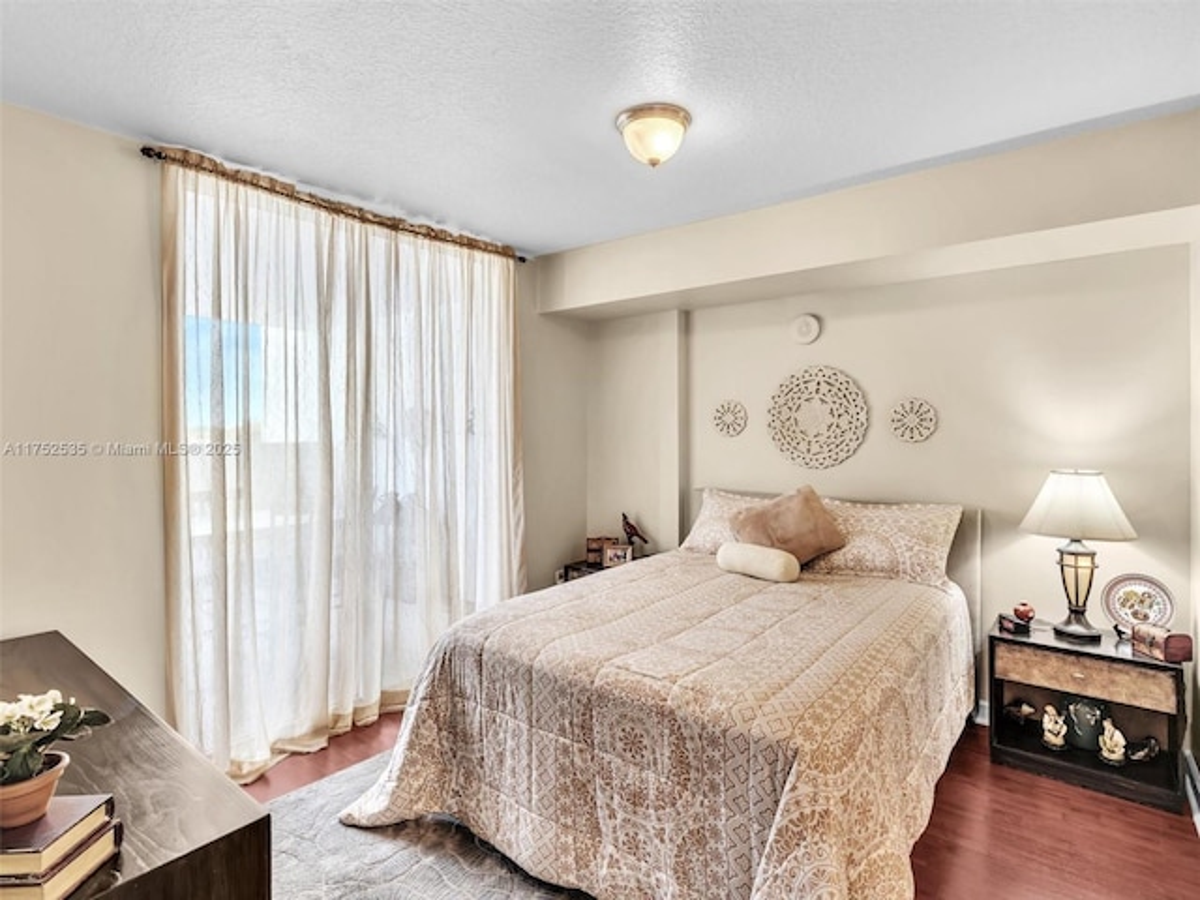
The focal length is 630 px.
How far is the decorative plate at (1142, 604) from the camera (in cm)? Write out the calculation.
Edge pixels: (1101, 601), (1174, 601)
Real size ≈ 32.3 cm
Size in pixels = 1174 − 1101 = 73 px
Depth = focal length × real size / size in pixels = 630 × 32.3 / 73 = 278.8 cm
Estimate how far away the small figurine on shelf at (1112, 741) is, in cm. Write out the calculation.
Edge pixels: (1112, 721), (1108, 763)
Real size ≈ 17.4 cm
Size in pixels = √((1112 − 1108)² + (763 − 721)²) = 42 px
Depth = focal length × real size / size in pixels = 630 × 17.4 / 42 = 261.0 cm
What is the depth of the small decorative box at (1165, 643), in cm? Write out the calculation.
Edge pixels: (1130, 636), (1193, 652)
Real size ≈ 25.4 cm
Size in pixels = √((1193 − 1130)² + (652 − 636)²) = 65 px
Depth = focal length × real size / size in pixels = 630 × 25.4 / 65 = 246.2 cm
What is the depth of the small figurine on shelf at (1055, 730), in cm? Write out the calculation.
Edge pixels: (1052, 704), (1052, 750)
Real size ≈ 19.8 cm
Size in pixels = 750 − 704 = 46 px
Depth = focal length × real size / size in pixels = 630 × 19.8 / 46 = 271.2 cm
